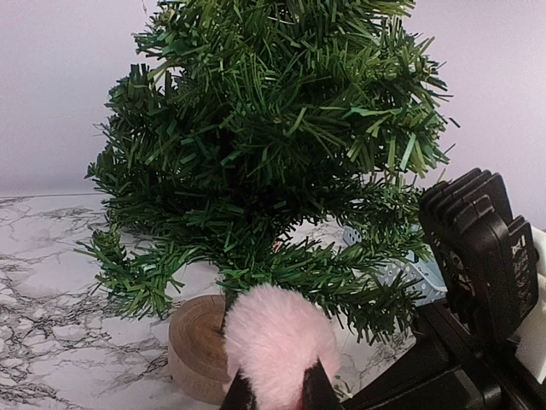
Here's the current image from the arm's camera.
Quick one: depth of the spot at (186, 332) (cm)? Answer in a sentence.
The spot at (186, 332) sits about 24.0 centimetres away.
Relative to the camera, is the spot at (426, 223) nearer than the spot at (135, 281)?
Yep.
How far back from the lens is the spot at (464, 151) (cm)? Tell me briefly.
Close to 62.7 centimetres.
